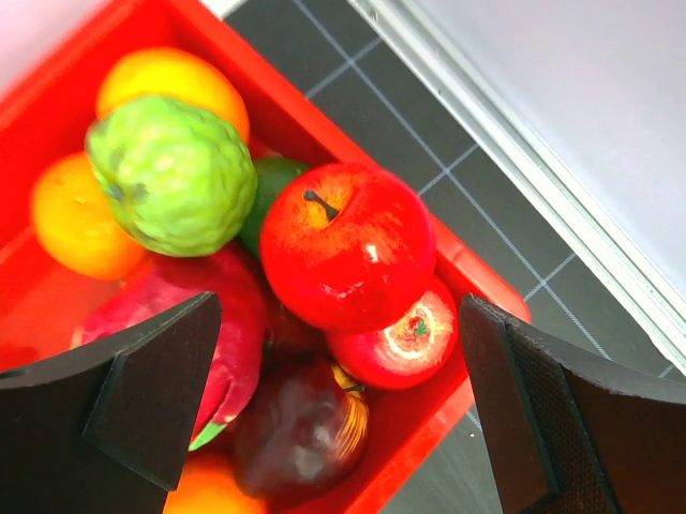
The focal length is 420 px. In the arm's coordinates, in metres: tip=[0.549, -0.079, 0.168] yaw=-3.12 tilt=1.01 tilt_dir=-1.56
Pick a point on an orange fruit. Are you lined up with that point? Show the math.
Orange fruit: pixel (172, 80)
Where the gripper would land if it went straight down: (336, 307)
Gap right in the picture ~ -0.086 m
Gap up in the picture ~ 0.116 m
Picture right, in the arm's axes = (cos(yaw), sin(yaw)) = (cos(-3.12), sin(-3.12)) = (-1.000, -0.022)
Picture up, in the arm's axes = (-sin(yaw), cos(yaw)) = (0.022, -1.000)
Move = gap right * picture right + gap up * picture up = -0.086 * (-1.000, -0.022) + 0.116 * (0.022, -1.000) = (0.089, -0.114) m
Goal = tip + move = (0.549, -0.079) + (0.089, -0.114) = (0.638, -0.193) m
Distance to move = sqrt(0.089**2 + (-0.114)**2) = 0.145 m
Lined up (within 0.02 m)? 0.145 >= 0.02, so no
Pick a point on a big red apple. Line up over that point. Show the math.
Big red apple: pixel (345, 246)
Where the gripper would land if it went straight down: (336, 307)
Gap right in the picture ~ 0.004 m
Gap up in the picture ~ 0.024 m
Picture right, in the arm's axes = (cos(yaw), sin(yaw)) = (cos(-3.12), sin(-3.12)) = (-1.000, -0.022)
Picture up, in the arm's axes = (-sin(yaw), cos(yaw)) = (0.022, -1.000)
Move = gap right * picture right + gap up * picture up = 0.004 * (-1.000, -0.022) + 0.024 * (0.022, -1.000) = (-0.003, -0.024) m
Goal = tip + move = (0.549, -0.079) + (-0.003, -0.024) = (0.546, -0.103) m
Distance to move = sqrt((-0.003)**2 + (-0.024)**2) = 0.024 m
Lined up to begin with (within 0.02 m)? 0.024 >= 0.02, so no
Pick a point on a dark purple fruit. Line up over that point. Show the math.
Dark purple fruit: pixel (300, 423)
Where the gripper would land if it went straight down: (336, 307)
Gap right in the picture ~ -0.018 m
Gap up in the picture ~ -0.060 m
Picture right, in the arm's axes = (cos(yaw), sin(yaw)) = (cos(-3.12), sin(-3.12)) = (-1.000, -0.022)
Picture up, in the arm's axes = (-sin(yaw), cos(yaw)) = (0.022, -1.000)
Move = gap right * picture right + gap up * picture up = -0.018 * (-1.000, -0.022) + (-0.060) * (0.022, -1.000) = (0.017, 0.060) m
Goal = tip + move = (0.549, -0.079) + (0.017, 0.060) = (0.566, -0.019) m
Distance to move = sqrt(0.017**2 + 0.060**2) = 0.062 m
Lined up to begin with (within 0.02 m)? 0.062 >= 0.02, so no
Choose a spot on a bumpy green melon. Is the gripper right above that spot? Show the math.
Bumpy green melon: pixel (172, 177)
Where the gripper would land if it went straight down: (336, 307)
Gap right in the picture ~ -0.069 m
Gap up in the picture ~ 0.053 m
Picture right, in the arm's axes = (cos(yaw), sin(yaw)) = (cos(-3.12), sin(-3.12)) = (-1.000, -0.022)
Picture up, in the arm's axes = (-sin(yaw), cos(yaw)) = (0.022, -1.000)
Move = gap right * picture right + gap up * picture up = -0.069 * (-1.000, -0.022) + 0.053 * (0.022, -1.000) = (0.070, -0.051) m
Goal = tip + move = (0.549, -0.079) + (0.070, -0.051) = (0.619, -0.130) m
Distance to move = sqrt(0.070**2 + (-0.051)**2) = 0.087 m
Lined up (within 0.02 m)? 0.087 >= 0.02, so no
